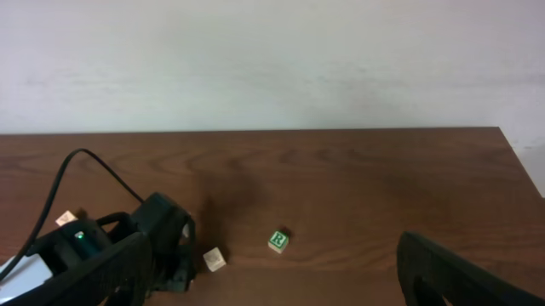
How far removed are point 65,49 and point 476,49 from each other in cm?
89.4

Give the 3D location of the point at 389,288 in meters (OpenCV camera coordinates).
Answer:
(0.220, 0.253, 0.505)

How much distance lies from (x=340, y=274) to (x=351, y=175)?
8.89 inches

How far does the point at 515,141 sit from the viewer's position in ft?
2.450

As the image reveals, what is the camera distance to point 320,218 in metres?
0.593

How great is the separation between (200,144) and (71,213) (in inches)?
12.71

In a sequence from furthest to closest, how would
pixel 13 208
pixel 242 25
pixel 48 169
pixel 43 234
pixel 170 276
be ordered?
pixel 48 169
pixel 13 208
pixel 43 234
pixel 242 25
pixel 170 276

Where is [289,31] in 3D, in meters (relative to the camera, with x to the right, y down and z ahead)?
(0.041, -0.245, 0.564)

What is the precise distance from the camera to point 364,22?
21.31 inches

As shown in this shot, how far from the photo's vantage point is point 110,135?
77.0cm

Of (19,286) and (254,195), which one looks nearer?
(19,286)

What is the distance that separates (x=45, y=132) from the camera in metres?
0.828

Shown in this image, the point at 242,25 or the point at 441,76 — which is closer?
the point at 242,25

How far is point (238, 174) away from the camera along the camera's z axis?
669 mm

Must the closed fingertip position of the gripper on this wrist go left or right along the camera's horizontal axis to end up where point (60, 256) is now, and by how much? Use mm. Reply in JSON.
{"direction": "left", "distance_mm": 215}

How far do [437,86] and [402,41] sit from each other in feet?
0.513

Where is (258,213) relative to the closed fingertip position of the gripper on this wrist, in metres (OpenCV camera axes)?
(-0.025, 0.102, 0.514)

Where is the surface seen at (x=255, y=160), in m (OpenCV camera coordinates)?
(-0.035, 0.022, 0.691)

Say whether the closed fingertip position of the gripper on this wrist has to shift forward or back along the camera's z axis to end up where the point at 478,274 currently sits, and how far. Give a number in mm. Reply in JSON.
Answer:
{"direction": "back", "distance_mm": 31}

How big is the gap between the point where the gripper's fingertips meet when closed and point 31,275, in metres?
0.291

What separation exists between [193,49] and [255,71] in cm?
14.3

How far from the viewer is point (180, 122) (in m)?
0.768

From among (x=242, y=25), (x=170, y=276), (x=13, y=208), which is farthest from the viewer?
(x=13, y=208)

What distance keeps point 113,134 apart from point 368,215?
2.293 feet

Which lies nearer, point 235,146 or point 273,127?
point 235,146

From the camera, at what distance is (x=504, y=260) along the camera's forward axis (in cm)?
52.1

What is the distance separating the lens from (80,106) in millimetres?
748
